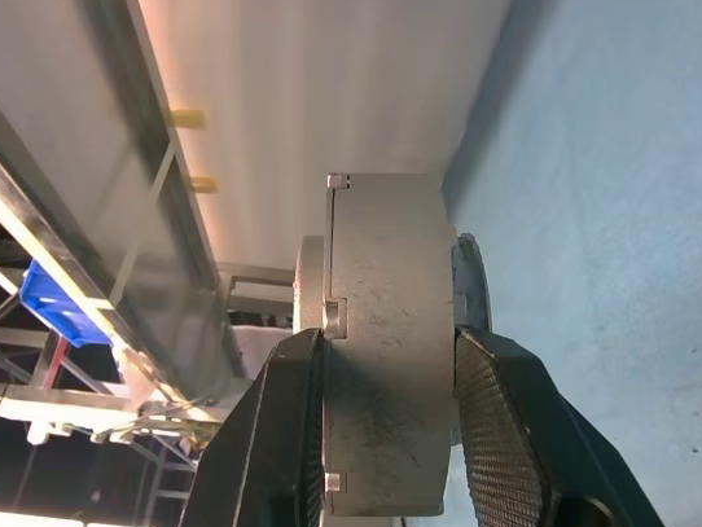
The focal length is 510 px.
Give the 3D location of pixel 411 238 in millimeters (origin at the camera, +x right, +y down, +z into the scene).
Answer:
(12, -5, 105)

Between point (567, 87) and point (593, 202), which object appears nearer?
point (593, 202)

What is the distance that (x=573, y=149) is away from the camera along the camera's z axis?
368 millimetres

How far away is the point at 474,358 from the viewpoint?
8.6cm

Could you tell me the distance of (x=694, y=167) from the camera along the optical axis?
24.1 cm

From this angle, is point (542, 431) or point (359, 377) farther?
point (359, 377)

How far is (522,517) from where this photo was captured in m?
0.07

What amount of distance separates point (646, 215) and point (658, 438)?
11.2 cm

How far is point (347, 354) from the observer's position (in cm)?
9.4

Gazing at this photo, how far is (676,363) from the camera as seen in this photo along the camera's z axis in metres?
0.23

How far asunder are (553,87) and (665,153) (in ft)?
0.58

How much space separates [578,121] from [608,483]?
13.97 inches

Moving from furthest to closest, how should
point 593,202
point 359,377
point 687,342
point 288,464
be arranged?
1. point 593,202
2. point 687,342
3. point 359,377
4. point 288,464

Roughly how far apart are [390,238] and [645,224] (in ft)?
0.73

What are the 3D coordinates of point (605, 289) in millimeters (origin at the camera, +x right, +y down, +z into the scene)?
(148, 15, 302)

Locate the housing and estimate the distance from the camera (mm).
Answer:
[386, 341], 95 mm

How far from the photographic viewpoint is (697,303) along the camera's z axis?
0.745ft

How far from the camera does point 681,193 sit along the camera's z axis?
24.8 cm
